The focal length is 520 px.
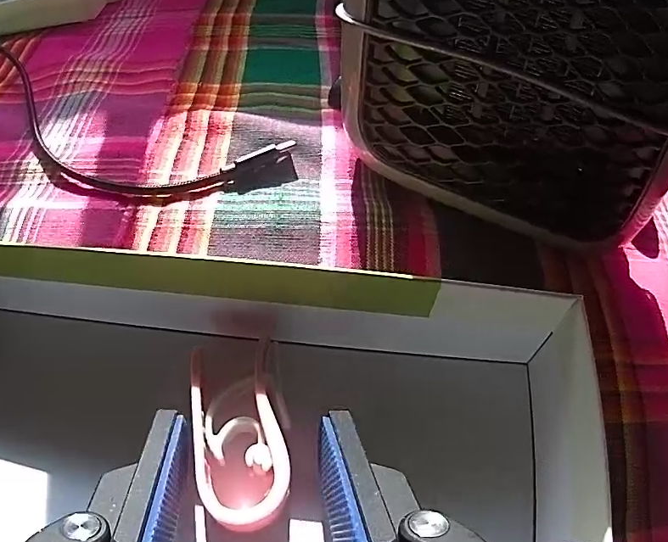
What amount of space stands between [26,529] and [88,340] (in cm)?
5.9

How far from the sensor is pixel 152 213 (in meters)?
0.175

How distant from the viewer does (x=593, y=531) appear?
9.1 centimetres

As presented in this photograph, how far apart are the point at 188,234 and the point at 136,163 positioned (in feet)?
0.153

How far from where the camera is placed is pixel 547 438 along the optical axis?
0.124 m

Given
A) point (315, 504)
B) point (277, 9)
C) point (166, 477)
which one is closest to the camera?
point (166, 477)

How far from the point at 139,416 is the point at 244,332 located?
0.037 meters

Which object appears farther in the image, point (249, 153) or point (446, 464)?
point (249, 153)

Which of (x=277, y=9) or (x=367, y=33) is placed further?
(x=277, y=9)

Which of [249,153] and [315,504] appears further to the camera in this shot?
[249,153]

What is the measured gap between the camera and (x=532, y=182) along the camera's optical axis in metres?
0.152

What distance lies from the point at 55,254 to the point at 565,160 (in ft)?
0.476

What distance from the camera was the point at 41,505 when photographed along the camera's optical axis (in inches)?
4.41

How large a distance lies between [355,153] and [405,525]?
0.147 m

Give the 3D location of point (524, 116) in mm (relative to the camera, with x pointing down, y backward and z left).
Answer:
(-44, -139, -56)

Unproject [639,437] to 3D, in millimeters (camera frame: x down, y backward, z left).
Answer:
(49, -138, -98)

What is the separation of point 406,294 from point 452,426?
4.0cm

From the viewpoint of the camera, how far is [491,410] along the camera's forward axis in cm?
13.8

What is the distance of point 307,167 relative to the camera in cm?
19.4

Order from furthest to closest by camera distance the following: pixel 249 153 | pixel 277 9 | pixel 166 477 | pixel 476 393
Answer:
1. pixel 277 9
2. pixel 249 153
3. pixel 476 393
4. pixel 166 477

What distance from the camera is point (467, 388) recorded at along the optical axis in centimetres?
14.2

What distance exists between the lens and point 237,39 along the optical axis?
0.255 meters

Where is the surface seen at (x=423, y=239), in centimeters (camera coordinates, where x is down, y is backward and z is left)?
(-1.0, -17.1, -3.0)
